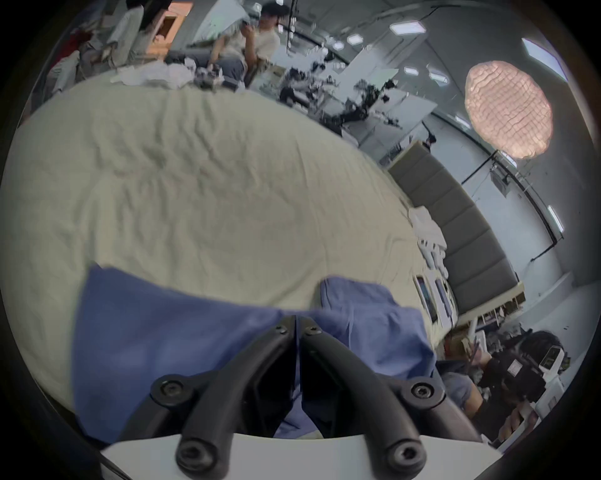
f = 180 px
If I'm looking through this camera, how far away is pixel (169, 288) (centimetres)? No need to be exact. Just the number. 12
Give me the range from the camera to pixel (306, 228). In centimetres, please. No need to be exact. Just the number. 27
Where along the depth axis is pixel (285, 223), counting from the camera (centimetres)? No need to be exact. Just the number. 25
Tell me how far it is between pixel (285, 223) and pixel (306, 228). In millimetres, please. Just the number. 38
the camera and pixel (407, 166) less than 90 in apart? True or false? True.
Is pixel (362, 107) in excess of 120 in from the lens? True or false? False.
